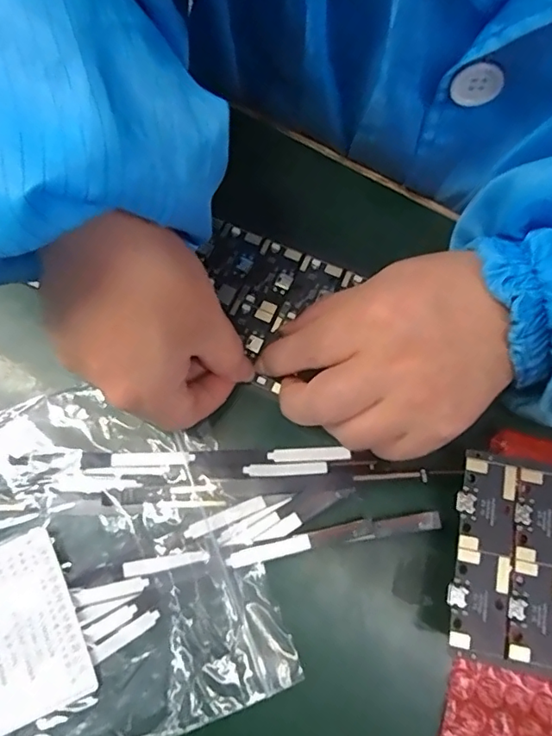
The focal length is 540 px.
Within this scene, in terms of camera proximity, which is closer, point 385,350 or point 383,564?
point 385,350

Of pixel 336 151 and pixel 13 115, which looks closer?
pixel 13 115

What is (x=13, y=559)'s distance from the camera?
0.232 metres

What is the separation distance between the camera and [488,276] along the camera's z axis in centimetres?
21.1

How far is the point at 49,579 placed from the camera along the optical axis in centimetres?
23.0

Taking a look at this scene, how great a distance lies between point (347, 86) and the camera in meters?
0.236

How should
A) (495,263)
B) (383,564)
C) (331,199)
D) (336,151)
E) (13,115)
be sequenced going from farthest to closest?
(331,199) > (336,151) > (383,564) > (495,263) > (13,115)

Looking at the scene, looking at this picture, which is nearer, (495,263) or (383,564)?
(495,263)

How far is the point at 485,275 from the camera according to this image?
0.212m

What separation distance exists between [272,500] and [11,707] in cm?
13.3

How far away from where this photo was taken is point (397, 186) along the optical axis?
0.289m

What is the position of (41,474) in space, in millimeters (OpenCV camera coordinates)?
(-105, 48, 242)

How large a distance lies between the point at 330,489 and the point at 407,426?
0.153 ft

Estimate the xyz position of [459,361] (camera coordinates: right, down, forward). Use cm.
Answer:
(7.2, -0.3, 21.0)

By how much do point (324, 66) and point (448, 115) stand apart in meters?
0.057

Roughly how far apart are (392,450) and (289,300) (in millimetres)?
91

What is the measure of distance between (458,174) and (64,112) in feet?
0.615

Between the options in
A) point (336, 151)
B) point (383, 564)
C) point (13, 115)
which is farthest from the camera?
point (336, 151)

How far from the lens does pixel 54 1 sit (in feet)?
0.495

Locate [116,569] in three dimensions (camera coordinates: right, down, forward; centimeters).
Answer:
(-7.0, 8.8, 23.5)

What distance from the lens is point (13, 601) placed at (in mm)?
229

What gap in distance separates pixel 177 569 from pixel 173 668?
3.9 cm

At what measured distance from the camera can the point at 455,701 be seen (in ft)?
0.723
